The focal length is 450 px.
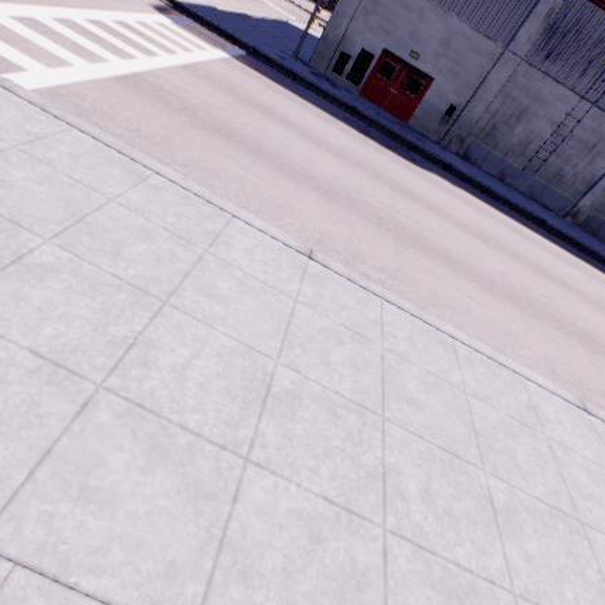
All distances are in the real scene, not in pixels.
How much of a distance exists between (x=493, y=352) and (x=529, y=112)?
2088 cm

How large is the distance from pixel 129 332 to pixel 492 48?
80.7ft

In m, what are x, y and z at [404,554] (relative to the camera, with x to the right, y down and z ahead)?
(0.79, 1.97, 3.56)

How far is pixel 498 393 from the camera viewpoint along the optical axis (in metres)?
6.40

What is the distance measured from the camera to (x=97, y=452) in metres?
2.92

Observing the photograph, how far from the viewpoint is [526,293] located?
11864 millimetres

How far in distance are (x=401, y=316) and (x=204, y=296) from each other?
125 inches

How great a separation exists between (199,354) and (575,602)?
399 centimetres

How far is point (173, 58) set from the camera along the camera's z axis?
41.6 ft

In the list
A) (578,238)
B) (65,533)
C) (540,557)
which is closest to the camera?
(65,533)

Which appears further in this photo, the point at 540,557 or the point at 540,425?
the point at 540,425

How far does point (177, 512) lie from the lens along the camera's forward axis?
2.90 m

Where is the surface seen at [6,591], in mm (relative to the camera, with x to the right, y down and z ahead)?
(-1496, 1458, 2171)

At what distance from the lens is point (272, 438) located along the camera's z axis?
377 cm

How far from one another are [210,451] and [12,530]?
4.43ft

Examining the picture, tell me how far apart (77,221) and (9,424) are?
8.32 ft

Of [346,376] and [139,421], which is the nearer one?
[139,421]

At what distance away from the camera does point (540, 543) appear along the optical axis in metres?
4.47

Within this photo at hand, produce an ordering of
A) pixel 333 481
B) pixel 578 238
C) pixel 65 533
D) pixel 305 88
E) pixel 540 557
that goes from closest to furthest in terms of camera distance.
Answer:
pixel 65 533
pixel 333 481
pixel 540 557
pixel 305 88
pixel 578 238

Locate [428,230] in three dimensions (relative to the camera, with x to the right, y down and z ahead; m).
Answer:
(3.21, -1.86, 11.97)

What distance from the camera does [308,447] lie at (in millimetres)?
3901

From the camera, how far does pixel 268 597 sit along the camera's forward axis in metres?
2.79

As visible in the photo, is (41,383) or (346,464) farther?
(346,464)
